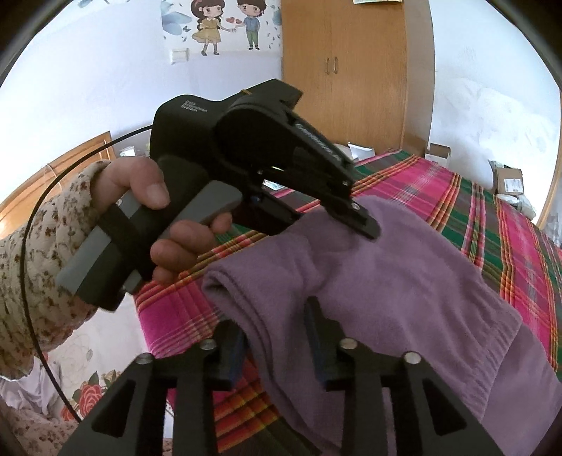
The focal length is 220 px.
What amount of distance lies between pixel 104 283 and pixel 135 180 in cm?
5.3

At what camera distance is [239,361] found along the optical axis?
0.08 m

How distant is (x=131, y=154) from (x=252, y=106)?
87.6cm

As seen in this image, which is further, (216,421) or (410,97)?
(410,97)

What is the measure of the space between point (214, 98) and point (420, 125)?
3.780 feet

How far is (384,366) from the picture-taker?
2.61 inches

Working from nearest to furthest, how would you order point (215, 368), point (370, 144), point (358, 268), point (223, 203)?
1. point (215, 368)
2. point (223, 203)
3. point (358, 268)
4. point (370, 144)

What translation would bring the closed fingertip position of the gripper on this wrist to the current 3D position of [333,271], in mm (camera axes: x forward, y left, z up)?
(10, -35, 20)

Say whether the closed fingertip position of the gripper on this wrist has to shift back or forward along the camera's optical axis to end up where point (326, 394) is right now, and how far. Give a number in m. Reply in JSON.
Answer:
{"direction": "back", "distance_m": 0.035}

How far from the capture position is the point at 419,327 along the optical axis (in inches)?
4.63

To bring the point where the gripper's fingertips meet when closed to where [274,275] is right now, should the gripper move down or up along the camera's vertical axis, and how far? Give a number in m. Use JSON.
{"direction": "up", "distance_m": 0.020}

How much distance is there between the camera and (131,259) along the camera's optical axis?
0.09 meters

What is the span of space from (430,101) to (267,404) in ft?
5.02

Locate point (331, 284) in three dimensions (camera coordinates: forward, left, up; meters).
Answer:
(0.133, -0.033, -0.024)

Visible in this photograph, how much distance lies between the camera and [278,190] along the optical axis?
1.055 feet

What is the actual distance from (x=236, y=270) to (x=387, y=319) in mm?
95

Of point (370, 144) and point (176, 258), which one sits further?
point (370, 144)

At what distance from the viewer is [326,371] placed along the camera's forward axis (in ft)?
0.21

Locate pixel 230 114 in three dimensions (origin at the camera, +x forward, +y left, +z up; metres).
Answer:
(0.090, 0.024, 0.065)

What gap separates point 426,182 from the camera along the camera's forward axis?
0.37 metres

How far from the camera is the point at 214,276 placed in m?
0.11

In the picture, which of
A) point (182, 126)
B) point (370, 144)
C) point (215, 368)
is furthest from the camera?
point (370, 144)

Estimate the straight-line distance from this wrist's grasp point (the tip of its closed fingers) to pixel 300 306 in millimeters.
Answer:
14

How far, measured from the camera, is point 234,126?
9.6cm

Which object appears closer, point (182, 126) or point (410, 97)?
point (182, 126)

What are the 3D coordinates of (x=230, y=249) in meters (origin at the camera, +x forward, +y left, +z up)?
(0.223, 0.051, -0.004)

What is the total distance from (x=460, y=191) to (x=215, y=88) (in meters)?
1.20
